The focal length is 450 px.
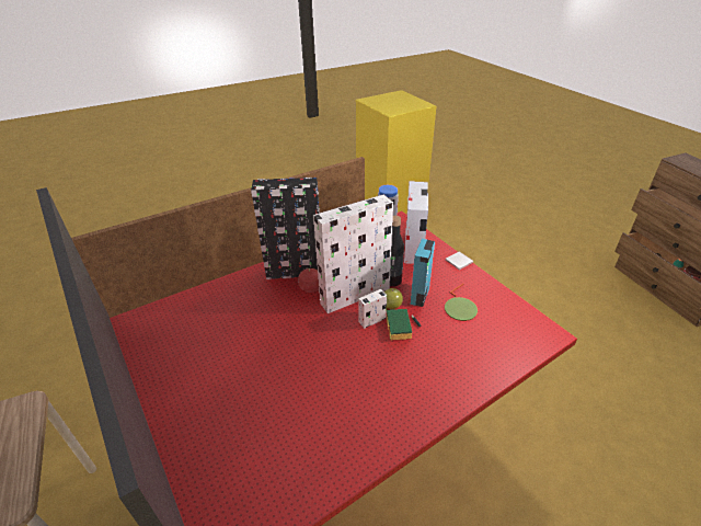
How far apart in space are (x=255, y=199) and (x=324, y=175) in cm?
59.1

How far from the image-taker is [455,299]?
1344mm

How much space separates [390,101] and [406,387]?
2.132m

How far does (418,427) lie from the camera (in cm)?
102.1

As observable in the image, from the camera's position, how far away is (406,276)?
1439 millimetres

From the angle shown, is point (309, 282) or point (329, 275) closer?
point (329, 275)

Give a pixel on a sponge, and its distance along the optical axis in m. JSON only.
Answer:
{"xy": [399, 324], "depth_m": 1.235}

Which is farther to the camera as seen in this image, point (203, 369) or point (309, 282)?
point (309, 282)

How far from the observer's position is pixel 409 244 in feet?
4.741

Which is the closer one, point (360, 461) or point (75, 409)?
point (360, 461)

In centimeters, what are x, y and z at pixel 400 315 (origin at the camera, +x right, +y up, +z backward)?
(14.0, -14.5, -126.5)

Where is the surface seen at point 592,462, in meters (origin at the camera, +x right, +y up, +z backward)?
(0.950, -0.787, -1.716)

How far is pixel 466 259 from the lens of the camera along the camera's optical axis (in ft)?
4.896

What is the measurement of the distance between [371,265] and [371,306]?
0.421 feet

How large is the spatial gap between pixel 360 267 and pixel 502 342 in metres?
0.440

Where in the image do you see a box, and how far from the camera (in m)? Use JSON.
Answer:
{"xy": [286, 224], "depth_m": 1.321}

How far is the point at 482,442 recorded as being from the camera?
1.805m

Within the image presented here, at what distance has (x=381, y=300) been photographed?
1.240 metres

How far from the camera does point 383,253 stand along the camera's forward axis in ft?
4.247
